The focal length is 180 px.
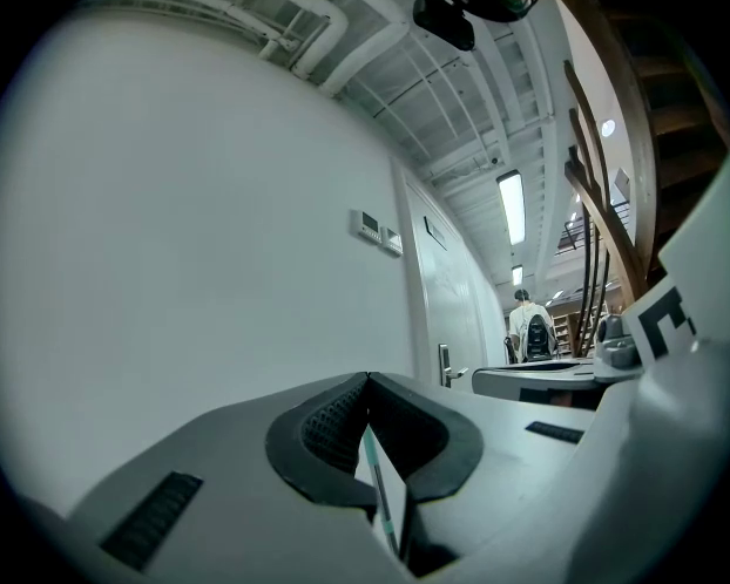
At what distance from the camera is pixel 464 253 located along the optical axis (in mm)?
1552

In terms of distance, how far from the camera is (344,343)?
35.1cm

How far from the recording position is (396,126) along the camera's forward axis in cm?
101.5

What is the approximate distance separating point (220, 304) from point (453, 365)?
90.4 cm

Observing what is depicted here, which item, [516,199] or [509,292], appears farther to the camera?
[509,292]

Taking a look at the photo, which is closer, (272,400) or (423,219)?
(272,400)

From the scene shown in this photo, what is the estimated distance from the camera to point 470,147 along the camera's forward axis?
91.3 centimetres

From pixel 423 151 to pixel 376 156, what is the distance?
2.703 ft

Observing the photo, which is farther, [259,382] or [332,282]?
[332,282]

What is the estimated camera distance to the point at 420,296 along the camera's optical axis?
1.959 feet

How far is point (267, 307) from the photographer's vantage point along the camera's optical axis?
0.259 meters

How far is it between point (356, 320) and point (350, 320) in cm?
1.7

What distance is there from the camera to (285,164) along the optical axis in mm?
346

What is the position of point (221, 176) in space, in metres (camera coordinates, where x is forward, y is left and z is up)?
(0.235, 0.263, 0.210)

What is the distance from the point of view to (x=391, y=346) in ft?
1.494

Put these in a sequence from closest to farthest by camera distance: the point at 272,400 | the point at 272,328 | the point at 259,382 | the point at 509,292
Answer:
the point at 272,400 → the point at 259,382 → the point at 272,328 → the point at 509,292

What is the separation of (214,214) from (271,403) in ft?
1.025

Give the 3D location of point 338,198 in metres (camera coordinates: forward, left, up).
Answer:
(0.452, 0.073, 0.258)

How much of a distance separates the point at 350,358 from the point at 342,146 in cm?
70.5

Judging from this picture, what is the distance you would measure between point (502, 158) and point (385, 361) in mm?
1623

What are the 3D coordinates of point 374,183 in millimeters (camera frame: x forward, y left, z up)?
(631, -39, 428)

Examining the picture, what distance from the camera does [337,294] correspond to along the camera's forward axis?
1.216 feet

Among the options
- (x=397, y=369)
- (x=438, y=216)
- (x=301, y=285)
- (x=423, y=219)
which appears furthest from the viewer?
(x=438, y=216)
